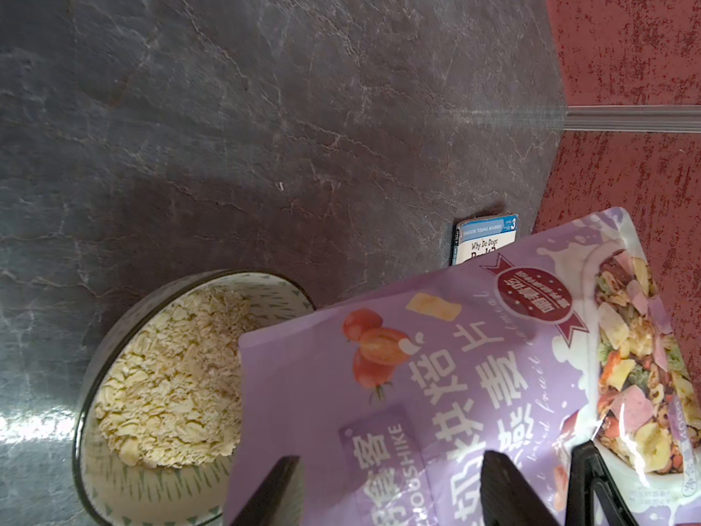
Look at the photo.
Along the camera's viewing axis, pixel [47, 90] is 16.3 cm out.
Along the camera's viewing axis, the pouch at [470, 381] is 14.4 cm out.
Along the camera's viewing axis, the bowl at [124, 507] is 16.2 cm out.
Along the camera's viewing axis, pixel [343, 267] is 31.2 cm out.
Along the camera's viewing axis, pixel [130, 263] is 19.8 cm out.
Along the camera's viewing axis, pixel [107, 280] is 19.2 cm out.
